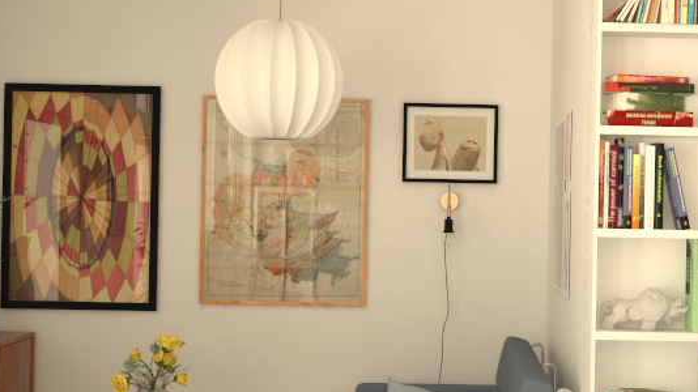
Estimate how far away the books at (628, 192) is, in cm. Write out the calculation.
Edge pixels: (631, 146), (627, 228)
Real size: about 29.1 cm
Size in pixels = sqrt((631 - 627)^2 + (228 - 146)^2) = 82 px
Focal length: about 1160 px
Distance = focal length * real size / size in pixels = 1160 * 29.1 / 82 = 411.7 cm
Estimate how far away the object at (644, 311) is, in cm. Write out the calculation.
Edge pixels: (599, 327), (683, 299)
Real size: about 31.0 cm
Size in pixels = sqrt((683 - 599)^2 + (327 - 299)^2) = 89 px
Distance = focal length * real size / size in pixels = 1160 * 31.0 / 89 = 404.0 cm
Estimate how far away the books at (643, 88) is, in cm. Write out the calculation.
Edge pixels: (604, 87), (694, 88)
Real size: about 32.4 cm
Size in pixels = sqrt((694 - 604)^2 + (88 - 87)^2) = 90 px
Distance = focal length * real size / size in pixels = 1160 * 32.4 / 90 = 417.6 cm
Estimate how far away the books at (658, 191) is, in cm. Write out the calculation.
Edge pixels: (659, 143), (658, 229)
Real size: about 30.5 cm
Size in pixels = sqrt((659 - 658)^2 + (229 - 143)^2) = 86 px
Distance = focal length * real size / size in pixels = 1160 * 30.5 / 86 = 411.4 cm
